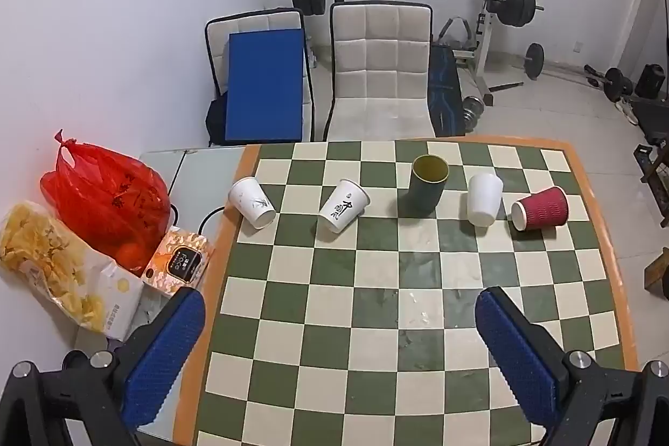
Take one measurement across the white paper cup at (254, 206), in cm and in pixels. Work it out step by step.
Actual size ~ 10.5 cm
Edges: (235, 182), (269, 223)
Apparent size = sqrt((269 - 235)**2 + (223 - 182)**2) = 53 px
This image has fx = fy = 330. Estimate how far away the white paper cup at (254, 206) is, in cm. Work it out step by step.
Depth = focal length * actual size / apparent size = 330 * 10.5 / 53 = 65.4 cm
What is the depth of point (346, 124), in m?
1.270
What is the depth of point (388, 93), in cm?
134.9
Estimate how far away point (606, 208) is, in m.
1.451
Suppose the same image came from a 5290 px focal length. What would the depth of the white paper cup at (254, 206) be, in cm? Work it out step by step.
Depth = focal length * actual size / apparent size = 5290 * 10.5 / 53 = 1048.0 cm
